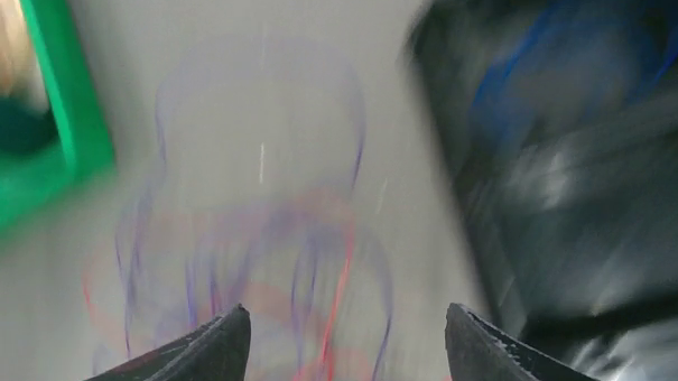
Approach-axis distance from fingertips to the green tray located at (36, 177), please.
Roughly 0.221 metres
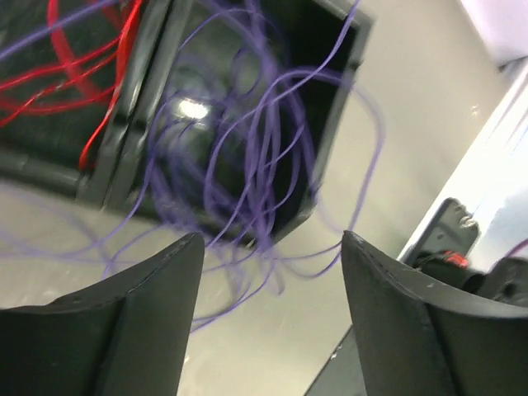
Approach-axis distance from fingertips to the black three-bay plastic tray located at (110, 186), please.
Roughly 0.044 metres
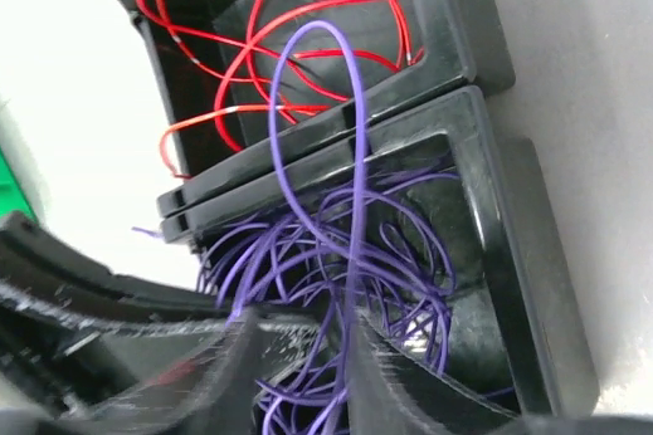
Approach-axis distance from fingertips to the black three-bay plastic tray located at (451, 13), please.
Roughly 0.040 metres
